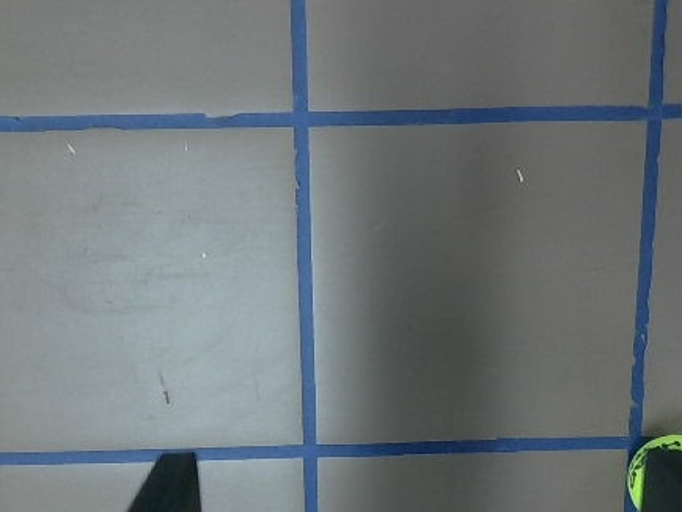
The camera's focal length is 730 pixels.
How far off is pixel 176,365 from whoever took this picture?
0.517 meters
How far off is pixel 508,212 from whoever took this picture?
0.508 meters
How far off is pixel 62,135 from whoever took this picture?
0.504 meters
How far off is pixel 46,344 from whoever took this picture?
0.516 meters
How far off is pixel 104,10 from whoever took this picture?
0.497 meters
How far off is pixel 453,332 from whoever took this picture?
0.514 meters
